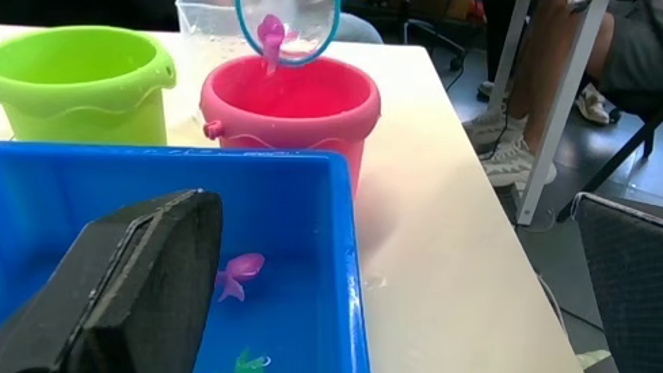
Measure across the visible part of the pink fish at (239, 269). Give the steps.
Actual size ≈ 3.2 cm
Edges: (222, 300), (249, 253)
Size in the image = sqrt((249 - 222)^2 + (300 - 253)^2) = 54 px
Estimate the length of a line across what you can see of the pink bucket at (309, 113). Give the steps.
Actual size ≈ 10.8 cm
Edges: (207, 77), (368, 135)
Size in the image = sqrt((368 - 207)^2 + (135 - 77)^2) = 171 px
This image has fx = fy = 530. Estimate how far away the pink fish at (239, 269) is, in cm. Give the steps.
Distance = focal length * actual size / size in the image = 530 * 3.2 / 54 = 31.4 cm
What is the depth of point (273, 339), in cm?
26.9
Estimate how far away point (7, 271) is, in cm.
27.8
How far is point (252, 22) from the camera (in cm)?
32.7
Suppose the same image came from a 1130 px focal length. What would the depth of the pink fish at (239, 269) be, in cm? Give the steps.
Distance = focal length * actual size / size in the image = 1130 * 3.2 / 54 = 67.0 cm
